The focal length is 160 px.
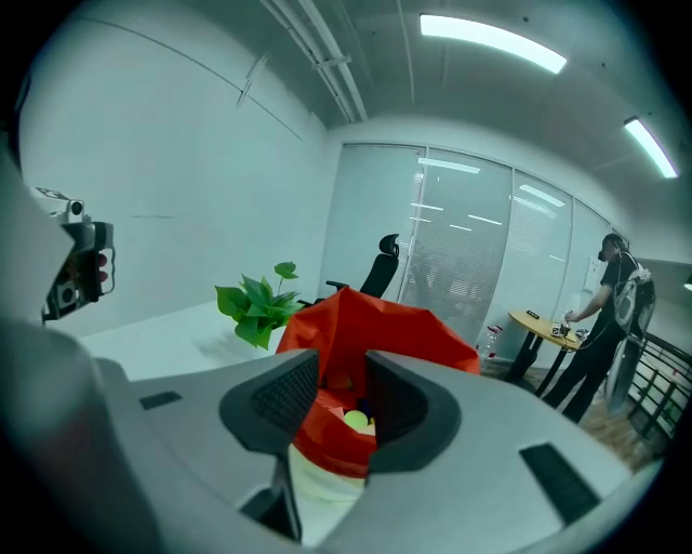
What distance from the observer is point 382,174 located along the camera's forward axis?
1809mm

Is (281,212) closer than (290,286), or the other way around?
(281,212)

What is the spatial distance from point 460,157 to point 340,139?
157.9cm

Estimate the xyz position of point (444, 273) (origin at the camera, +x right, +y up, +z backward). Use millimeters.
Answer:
(1171, -12, -1712)

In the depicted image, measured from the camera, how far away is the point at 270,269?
1.679 meters

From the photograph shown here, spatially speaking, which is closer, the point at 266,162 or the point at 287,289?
the point at 266,162

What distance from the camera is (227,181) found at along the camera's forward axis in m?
1.002

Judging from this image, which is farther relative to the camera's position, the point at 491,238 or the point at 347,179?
the point at 347,179

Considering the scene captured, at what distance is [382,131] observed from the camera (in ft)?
5.595

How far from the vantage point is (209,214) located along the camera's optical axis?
95.1 cm

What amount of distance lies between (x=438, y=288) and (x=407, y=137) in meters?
1.908

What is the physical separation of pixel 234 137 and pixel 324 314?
1561 millimetres

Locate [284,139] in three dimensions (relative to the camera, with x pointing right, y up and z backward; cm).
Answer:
(-61.5, 138.5, -135.6)

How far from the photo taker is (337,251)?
2.132 meters

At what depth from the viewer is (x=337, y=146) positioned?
6.291 feet

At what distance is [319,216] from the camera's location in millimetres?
2120

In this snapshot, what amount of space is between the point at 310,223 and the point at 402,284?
1454mm
